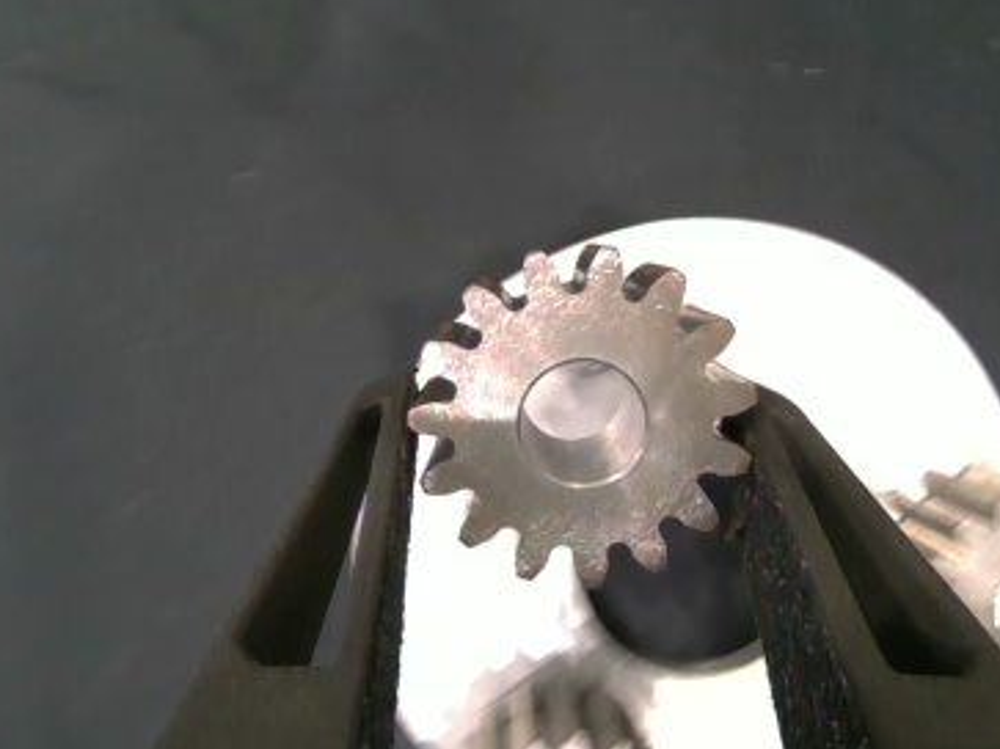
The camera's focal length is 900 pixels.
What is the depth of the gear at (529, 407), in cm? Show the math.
Physical span: about 3.7 cm
Endpoints: (419, 394), (720, 430)
Span in the image = sqrt((720 - 419)^2 + (430 - 394)^2) = 303 px
Depth = focal length * physical span / span in the image = 900 * 3.7 / 303 = 11.0 cm
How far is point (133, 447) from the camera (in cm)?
18.5
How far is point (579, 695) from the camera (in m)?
0.19
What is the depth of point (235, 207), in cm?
17.9
